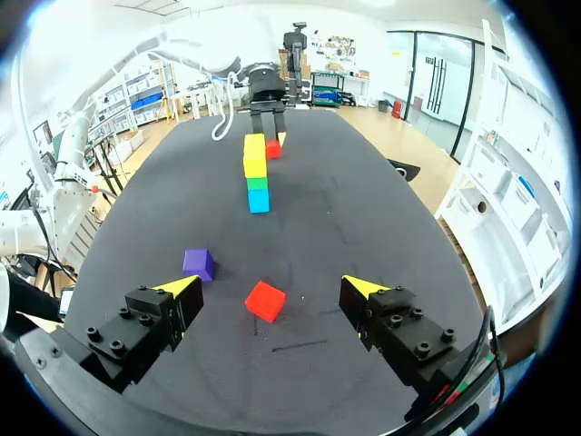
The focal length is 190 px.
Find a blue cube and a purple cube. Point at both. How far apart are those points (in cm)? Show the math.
Blue cube: pixel (259, 203), depth ~ 29.1 cm
Purple cube: pixel (198, 262), depth ~ 20.2 cm
Difference in the image plane ~ 9.5 cm
Depth difference = 29.1 - 20.2 = 8.9 cm
Total distance = sqrt(difference in the image plane**2 + depth difference**2) = sqrt(9.5**2 + 8.9**2) = 13.0 cm
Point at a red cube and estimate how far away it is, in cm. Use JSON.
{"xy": [265, 302], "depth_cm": 17.2}
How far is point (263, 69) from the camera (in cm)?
33.2
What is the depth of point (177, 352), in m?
0.147
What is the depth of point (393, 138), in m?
2.475
